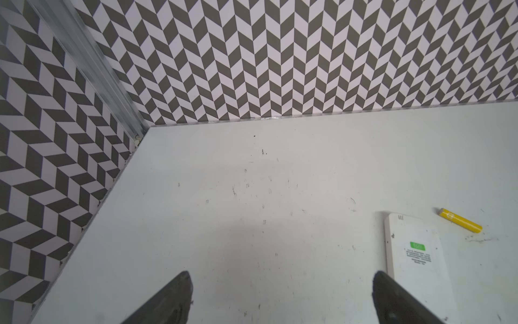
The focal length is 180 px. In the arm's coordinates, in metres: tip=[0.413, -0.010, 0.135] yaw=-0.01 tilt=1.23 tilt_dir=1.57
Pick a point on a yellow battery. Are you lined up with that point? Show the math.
Yellow battery: pixel (445, 213)
Where the gripper would land if lowered vertically: (282, 322)
Error right in the image ≈ 0.223 m
Error up in the image ≈ 0.107 m
Image right, in the arm's axes = (cos(yaw), sin(yaw)) = (cos(-0.01), sin(-0.01)) = (1.000, -0.010)
Image up, in the arm's axes = (-sin(yaw), cos(yaw)) = (0.010, 1.000)
Move = error right × image right + error up × image up = 0.223 × (1.000, -0.010) + 0.107 × (0.010, 1.000) = (0.224, 0.105) m
Target = tip + move = (0.413, -0.010) + (0.224, 0.105) = (0.637, 0.095) m
Length of the move = √(0.224² + 0.105²) = 0.247 m
Lined up (within 0.02 m)? 0.247 ≥ 0.02, so no
